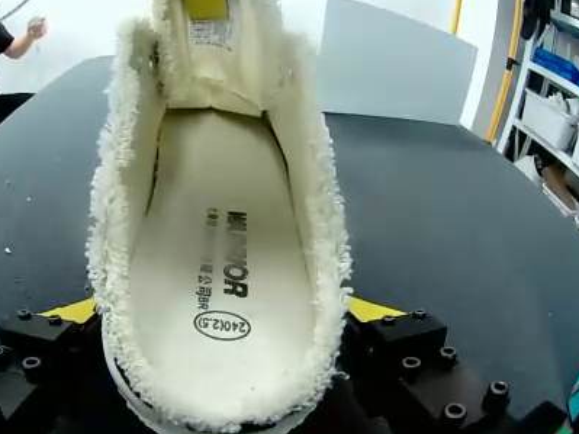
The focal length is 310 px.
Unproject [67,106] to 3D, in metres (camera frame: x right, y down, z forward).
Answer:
(-0.251, -0.126, 0.268)

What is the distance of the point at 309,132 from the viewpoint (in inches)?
4.00

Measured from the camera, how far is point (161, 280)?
3.78 inches

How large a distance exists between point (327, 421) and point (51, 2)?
60.87 inches

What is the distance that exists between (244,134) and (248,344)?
0.114 m

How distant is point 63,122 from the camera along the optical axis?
9.23 inches

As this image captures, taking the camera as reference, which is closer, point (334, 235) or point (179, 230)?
point (334, 235)

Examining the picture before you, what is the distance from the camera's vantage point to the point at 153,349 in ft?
0.247

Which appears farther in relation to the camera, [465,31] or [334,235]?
[465,31]

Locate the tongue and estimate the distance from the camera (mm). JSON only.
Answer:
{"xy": [212, 50], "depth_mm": 149}

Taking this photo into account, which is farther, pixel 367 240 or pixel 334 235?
pixel 367 240

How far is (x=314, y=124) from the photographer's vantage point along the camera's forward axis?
0.334 feet

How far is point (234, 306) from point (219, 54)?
0.134 metres

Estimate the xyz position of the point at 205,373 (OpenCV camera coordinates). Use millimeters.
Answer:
(-21, 43, 74)

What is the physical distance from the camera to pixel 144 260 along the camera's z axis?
0.099 metres

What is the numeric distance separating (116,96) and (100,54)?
1.347m

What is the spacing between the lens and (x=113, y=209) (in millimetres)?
76

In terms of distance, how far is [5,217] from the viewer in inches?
4.98
